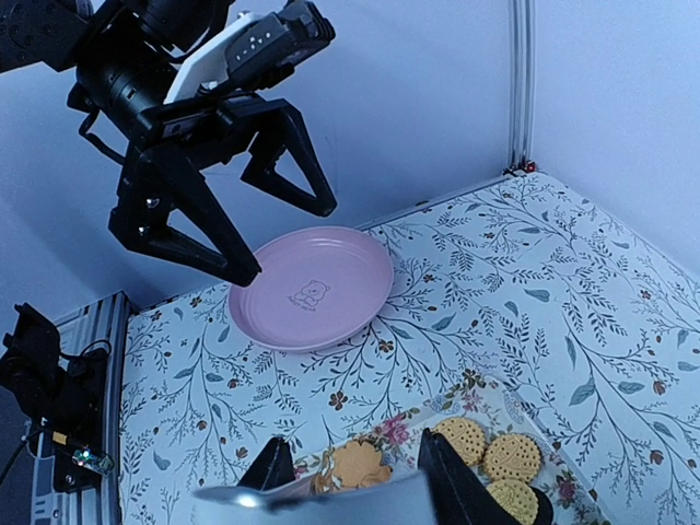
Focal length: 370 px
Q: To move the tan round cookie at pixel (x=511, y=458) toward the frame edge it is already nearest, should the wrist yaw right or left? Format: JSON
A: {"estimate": "left"}
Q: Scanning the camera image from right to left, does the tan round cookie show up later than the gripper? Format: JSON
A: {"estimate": "no"}
